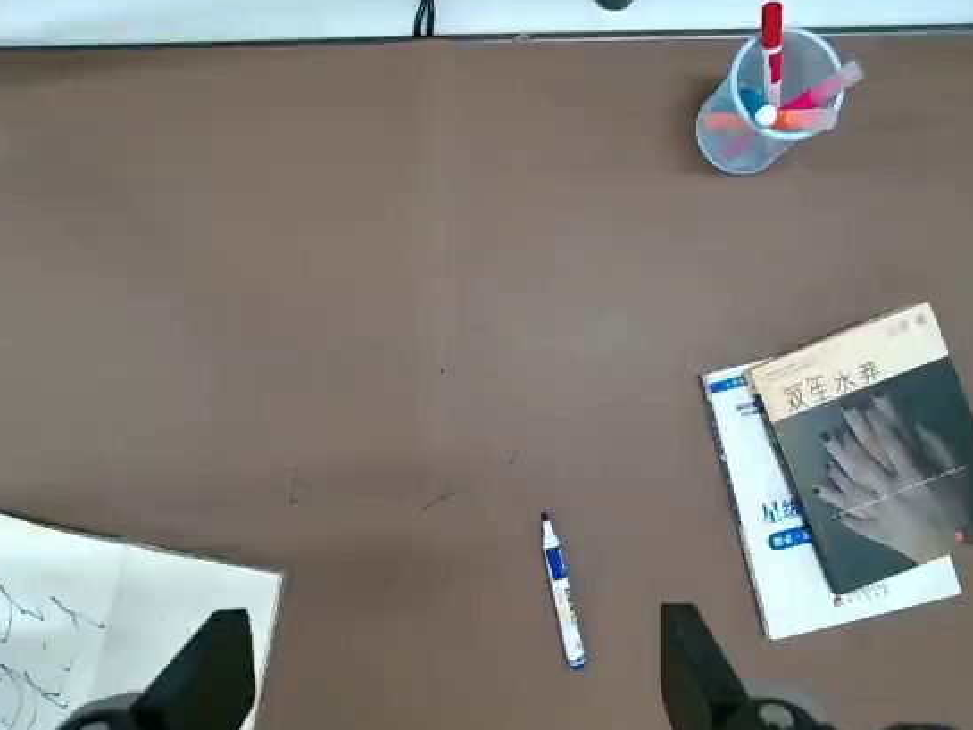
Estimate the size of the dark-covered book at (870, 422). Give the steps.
True size ≈ 20.7 cm
Opposite edges: (837, 335), (924, 561)
Apparent size = √((924 - 837)² + (561 - 335)²) = 242 px
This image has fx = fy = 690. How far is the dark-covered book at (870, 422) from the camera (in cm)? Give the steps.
Depth = focal length · true size / apparent size = 690 · 20.7 / 242 = 59.0 cm
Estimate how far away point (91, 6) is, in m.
0.632
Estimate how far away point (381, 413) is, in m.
0.614
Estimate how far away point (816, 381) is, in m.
0.590
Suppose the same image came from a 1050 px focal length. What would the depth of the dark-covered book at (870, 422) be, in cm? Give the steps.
Depth = focal length · true size / apparent size = 1050 · 20.7 / 242 = 89.8 cm
